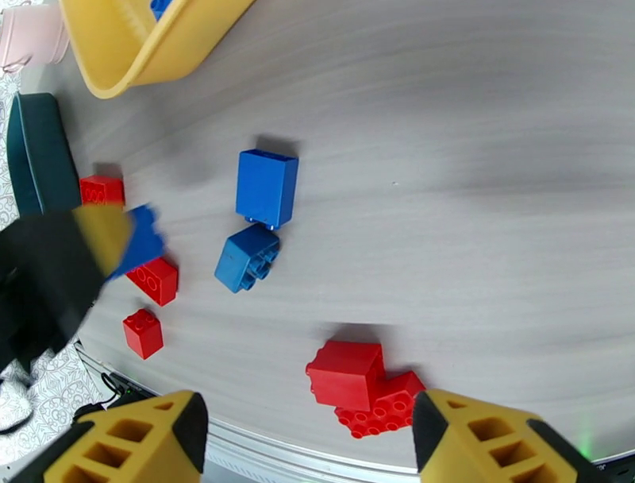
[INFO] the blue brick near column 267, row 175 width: 3.4 centimetres
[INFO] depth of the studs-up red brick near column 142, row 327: 30.0 centimetres
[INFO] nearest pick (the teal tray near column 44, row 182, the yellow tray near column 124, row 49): the yellow tray
